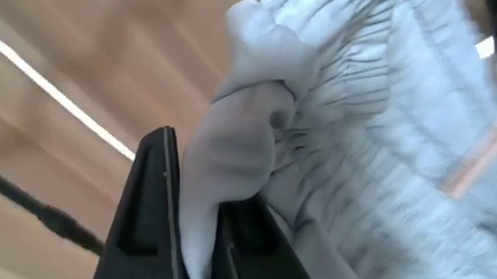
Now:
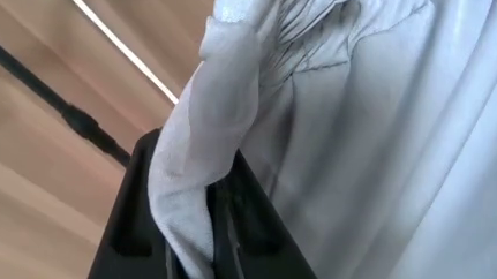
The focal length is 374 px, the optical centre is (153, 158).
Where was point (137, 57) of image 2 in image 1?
[110, 137]
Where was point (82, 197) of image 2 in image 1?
[61, 278]
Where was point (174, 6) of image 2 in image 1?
[143, 87]
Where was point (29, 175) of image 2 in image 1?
[4, 261]
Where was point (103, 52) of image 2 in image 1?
[75, 135]
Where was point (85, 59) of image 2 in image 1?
[58, 143]
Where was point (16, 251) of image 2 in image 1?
out of view
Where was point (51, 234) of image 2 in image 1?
out of view
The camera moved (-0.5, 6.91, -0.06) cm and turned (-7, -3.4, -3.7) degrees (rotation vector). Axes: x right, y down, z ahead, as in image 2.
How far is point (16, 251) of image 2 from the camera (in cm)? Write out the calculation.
Same point in image 1: out of view, so can't triangulate
Depth ≈ 101.1 cm
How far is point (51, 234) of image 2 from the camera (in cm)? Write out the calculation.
Same point in image 1: out of view, so can't triangulate
Depth ≈ 100.9 cm
